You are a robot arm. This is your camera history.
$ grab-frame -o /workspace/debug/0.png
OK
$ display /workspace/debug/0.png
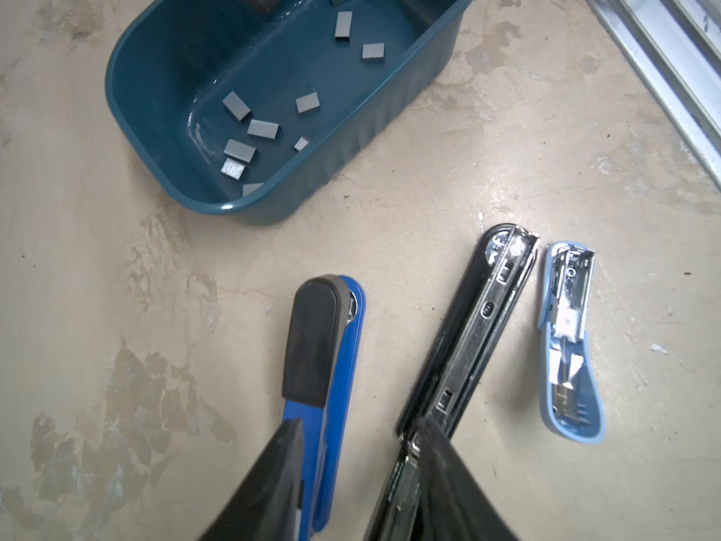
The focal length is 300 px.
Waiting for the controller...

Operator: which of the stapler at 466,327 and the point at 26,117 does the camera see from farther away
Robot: The point at 26,117.
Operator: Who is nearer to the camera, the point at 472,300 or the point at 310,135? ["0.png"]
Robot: The point at 472,300.
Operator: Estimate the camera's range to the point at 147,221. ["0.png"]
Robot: 0.258 m.
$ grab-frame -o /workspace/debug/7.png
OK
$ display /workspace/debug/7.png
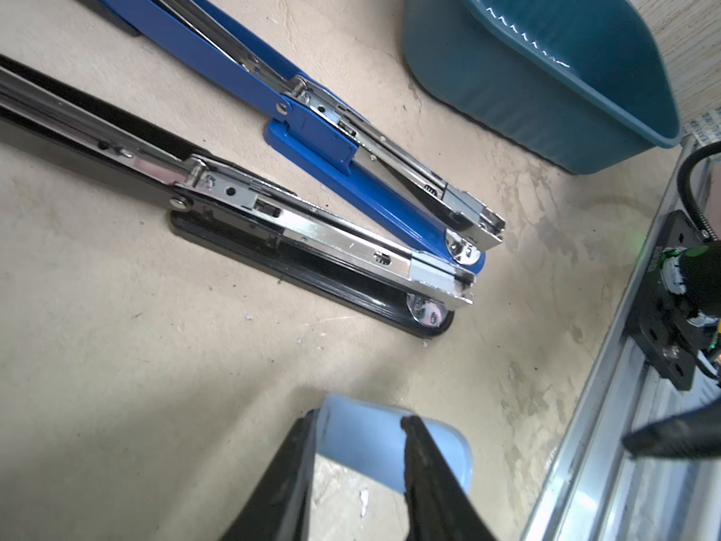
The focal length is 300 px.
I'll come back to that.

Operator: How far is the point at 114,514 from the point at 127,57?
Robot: 0.185 m.
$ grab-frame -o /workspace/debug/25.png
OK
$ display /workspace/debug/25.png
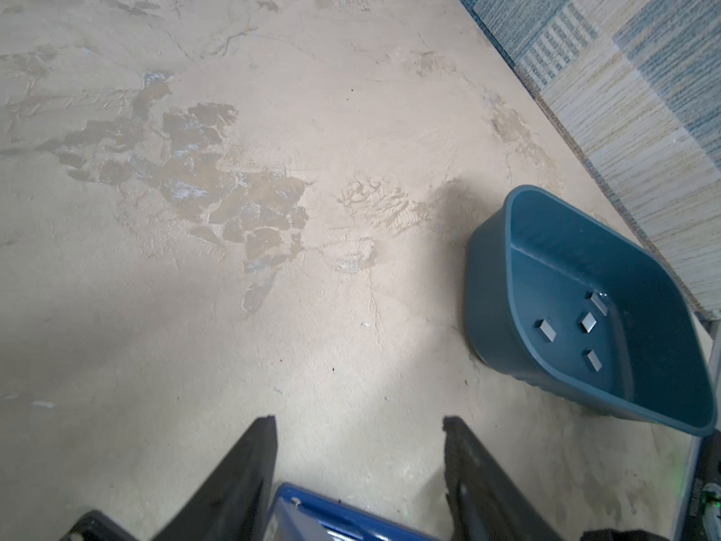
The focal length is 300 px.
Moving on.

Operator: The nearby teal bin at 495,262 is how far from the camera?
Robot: 0.245 m.
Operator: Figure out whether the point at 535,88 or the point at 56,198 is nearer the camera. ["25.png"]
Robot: The point at 56,198.
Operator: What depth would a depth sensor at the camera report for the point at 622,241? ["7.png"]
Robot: 0.291 m.
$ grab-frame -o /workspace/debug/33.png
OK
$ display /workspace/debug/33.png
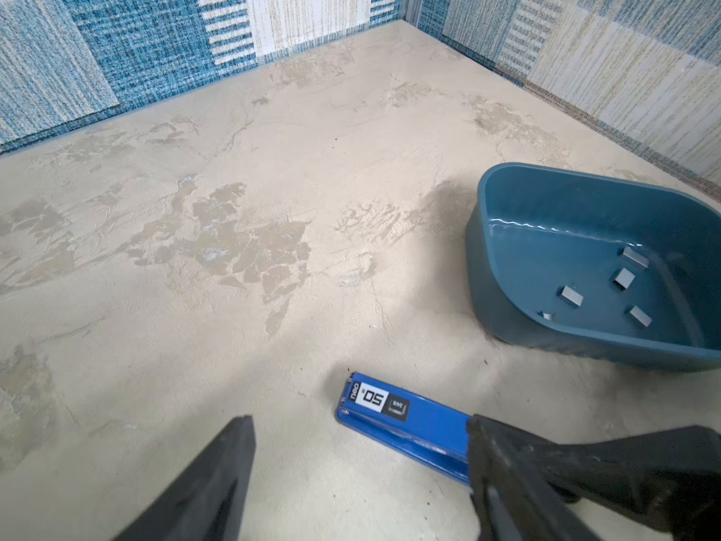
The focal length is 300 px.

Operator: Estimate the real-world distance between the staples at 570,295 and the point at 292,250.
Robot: 0.274 m.
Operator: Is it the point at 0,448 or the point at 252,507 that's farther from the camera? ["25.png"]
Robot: The point at 0,448.
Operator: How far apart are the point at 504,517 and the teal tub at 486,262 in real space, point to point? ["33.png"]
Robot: 0.183 m.
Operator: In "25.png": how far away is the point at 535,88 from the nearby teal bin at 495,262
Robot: 0.466 m.
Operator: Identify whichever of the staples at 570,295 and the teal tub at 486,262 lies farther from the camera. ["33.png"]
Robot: The staples.
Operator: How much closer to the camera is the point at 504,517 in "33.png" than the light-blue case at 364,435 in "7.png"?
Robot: 0.033 m.
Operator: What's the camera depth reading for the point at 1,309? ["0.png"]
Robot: 0.267 m.
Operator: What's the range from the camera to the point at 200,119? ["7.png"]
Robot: 0.153 m.
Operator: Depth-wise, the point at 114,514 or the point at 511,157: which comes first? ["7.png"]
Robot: The point at 114,514.
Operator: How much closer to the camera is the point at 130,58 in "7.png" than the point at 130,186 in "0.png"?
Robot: 0.120 m.
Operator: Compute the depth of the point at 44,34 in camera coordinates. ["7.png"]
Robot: 0.133 m.
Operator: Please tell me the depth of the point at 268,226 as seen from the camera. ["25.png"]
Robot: 0.236 m.
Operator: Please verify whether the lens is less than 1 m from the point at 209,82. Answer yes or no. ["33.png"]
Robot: Yes.
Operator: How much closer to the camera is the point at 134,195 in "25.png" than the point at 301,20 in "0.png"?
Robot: 0.055 m.
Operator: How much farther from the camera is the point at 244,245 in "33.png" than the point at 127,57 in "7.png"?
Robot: 0.149 m.
